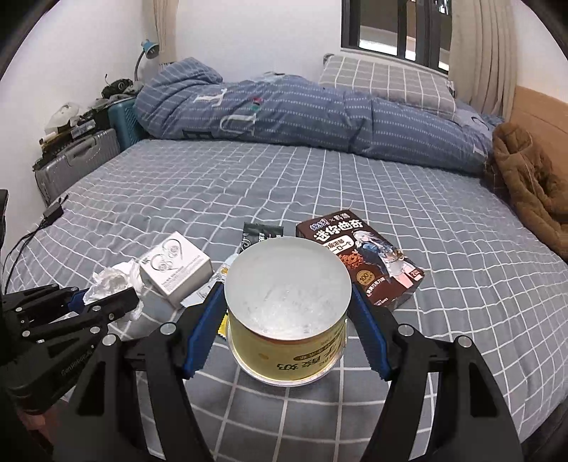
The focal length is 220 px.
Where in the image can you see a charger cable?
[50, 217]

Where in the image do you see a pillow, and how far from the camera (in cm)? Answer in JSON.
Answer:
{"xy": [387, 82], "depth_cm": 69.9}

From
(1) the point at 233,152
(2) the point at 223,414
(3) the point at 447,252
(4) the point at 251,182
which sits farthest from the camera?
(1) the point at 233,152

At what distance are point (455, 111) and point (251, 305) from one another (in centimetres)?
98.6

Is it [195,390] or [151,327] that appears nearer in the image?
[195,390]

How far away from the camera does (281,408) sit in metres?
0.145

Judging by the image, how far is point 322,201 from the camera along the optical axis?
43.1cm

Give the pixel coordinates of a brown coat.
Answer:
(529, 178)

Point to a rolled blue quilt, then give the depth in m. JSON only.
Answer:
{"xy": [302, 114], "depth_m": 0.645}

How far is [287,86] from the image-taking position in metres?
0.653

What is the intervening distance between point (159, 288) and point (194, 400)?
129mm

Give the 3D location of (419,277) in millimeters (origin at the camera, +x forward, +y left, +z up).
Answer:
(212, -147, -51)

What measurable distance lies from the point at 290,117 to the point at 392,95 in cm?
43.4

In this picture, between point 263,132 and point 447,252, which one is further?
point 263,132

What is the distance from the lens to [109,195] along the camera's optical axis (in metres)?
0.439

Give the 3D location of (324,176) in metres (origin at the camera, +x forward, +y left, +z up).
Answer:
(0.540, -0.089, 0.140)

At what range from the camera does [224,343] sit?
19.9 centimetres

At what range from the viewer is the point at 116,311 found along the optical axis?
115 millimetres

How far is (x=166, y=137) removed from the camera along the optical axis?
0.836 meters

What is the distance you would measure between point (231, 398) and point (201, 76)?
120.1 centimetres

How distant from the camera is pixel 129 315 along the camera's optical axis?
0.428ft

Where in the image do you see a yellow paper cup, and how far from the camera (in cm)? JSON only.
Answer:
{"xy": [288, 320], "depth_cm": 9.1}

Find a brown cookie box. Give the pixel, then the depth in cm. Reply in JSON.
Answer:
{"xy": [362, 259], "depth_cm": 23.4}
